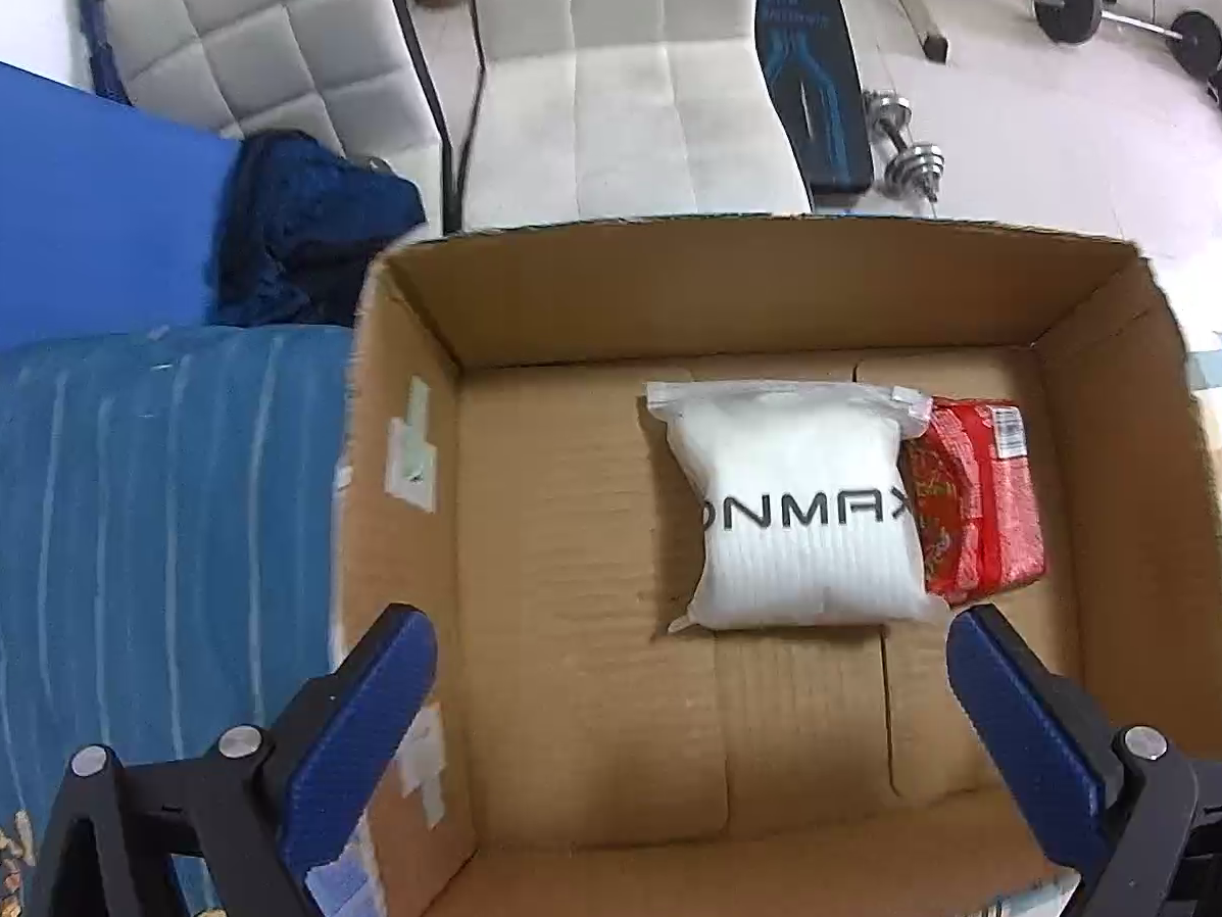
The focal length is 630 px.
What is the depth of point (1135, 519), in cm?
24.4
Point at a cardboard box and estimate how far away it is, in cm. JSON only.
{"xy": [607, 787], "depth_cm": 24.9}
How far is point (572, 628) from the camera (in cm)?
27.0
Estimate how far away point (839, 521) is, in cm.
23.5
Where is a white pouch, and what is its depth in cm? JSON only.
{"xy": [794, 465], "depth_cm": 24.4}
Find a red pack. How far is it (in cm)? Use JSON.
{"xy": [970, 465], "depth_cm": 26.3}
